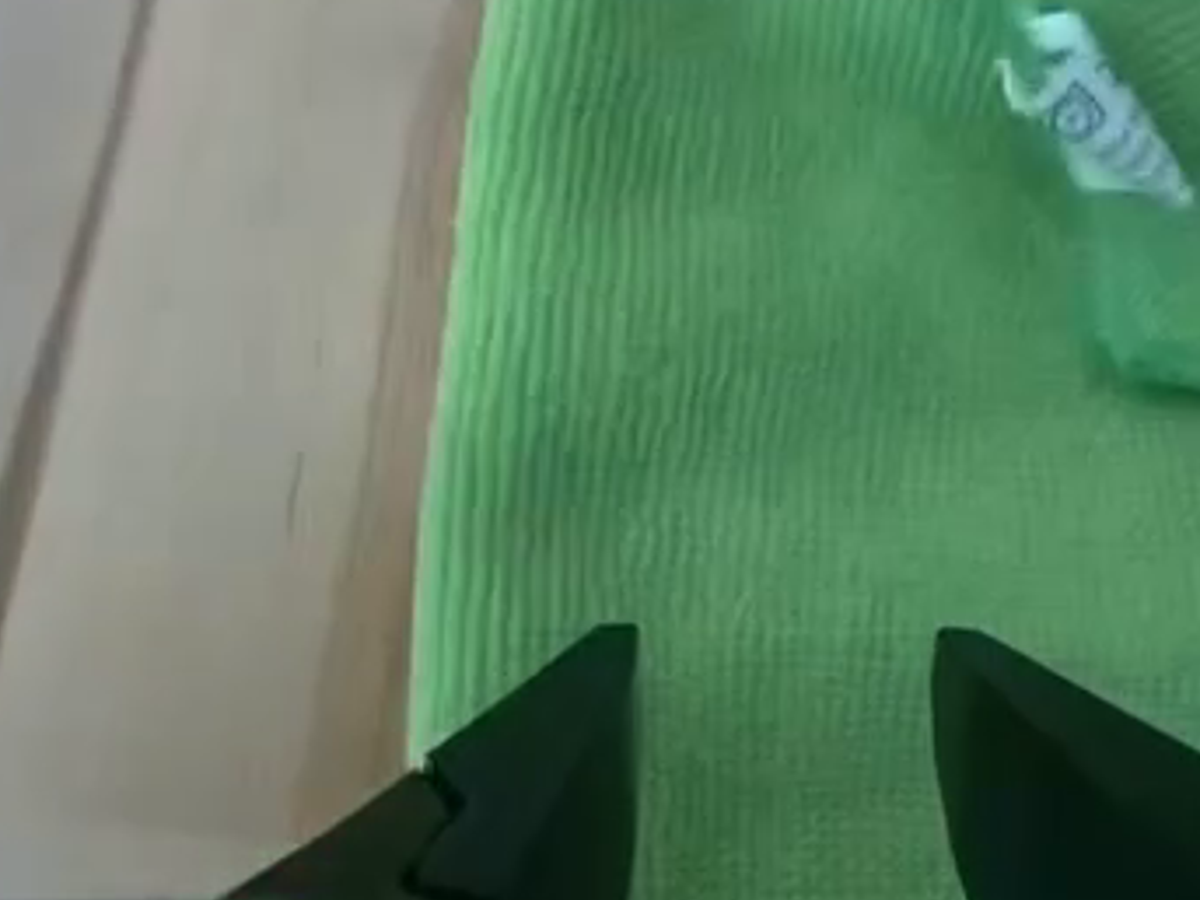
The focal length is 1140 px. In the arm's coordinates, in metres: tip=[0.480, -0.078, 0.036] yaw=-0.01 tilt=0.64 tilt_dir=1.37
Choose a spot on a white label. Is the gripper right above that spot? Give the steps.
White label: pixel (1096, 124)
Spot straight below the gripper: (771, 682)
Error right in the picture ~ 0.036 m
Error up in the picture ~ 0.061 m
Picture right, in the arm's axes = (cos(yaw), sin(yaw)) = (cos(-0.01), sin(-0.01)) = (1.000, -0.010)
Picture up, in the arm's axes = (-sin(yaw), cos(yaw)) = (0.010, 1.000)
Move = error right * picture right + error up * picture up = 0.036 * (1.000, -0.010) + 0.061 * (0.010, 1.000) = (0.037, 0.061) m
Target = tip + move = (0.480, -0.078) + (0.037, 0.061) = (0.517, -0.017) m
Distance to move = sqrt(0.037**2 + 0.061**2) = 0.071 m
Lined up (within 0.02 m)? 0.071 >= 0.02, so no
